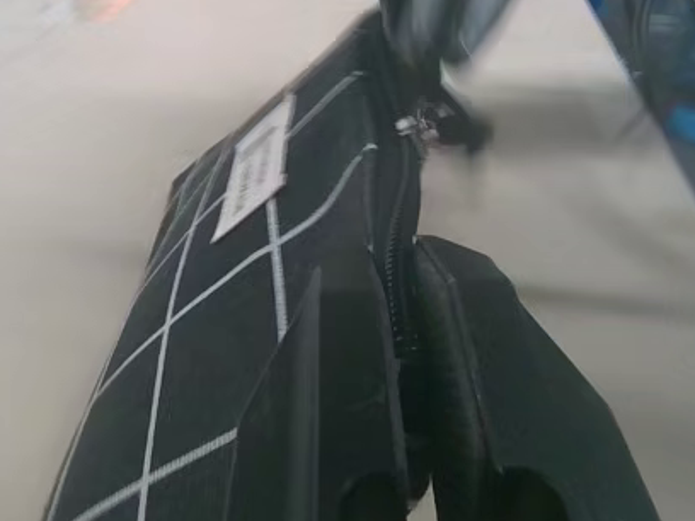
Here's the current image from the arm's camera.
- What's farther from the viewpoint: the pouch near [227, 332] or the spot at pixel [586, 145]?
- the spot at pixel [586, 145]
- Going by depth from the camera, is the spot at pixel [251, 269] the nearer one relative to the spot at pixel [486, 232]?
- yes
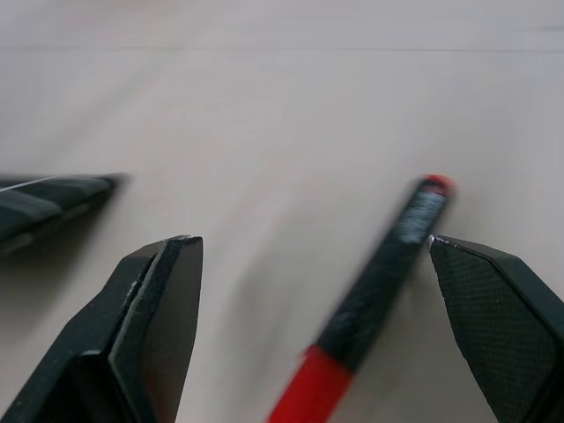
- What's farther from the viewpoint: the spot at pixel [537, 300] or the marker near [379, 291]?
- the marker near [379, 291]
- Going by depth from the camera, is the spot at pixel [191, 324] the nearer one relative to the spot at pixel [263, 345]?
- yes
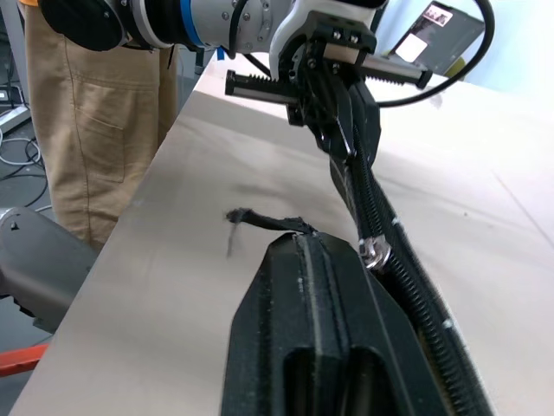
- What's farther from the viewpoint: the spot at pixel [330, 53] or the spot at pixel [159, 84]?
- the spot at pixel [159, 84]
- Going by depth from the camera, is the spot at pixel [89, 25] the nearer one relative to the spot at pixel [104, 73]?
- yes
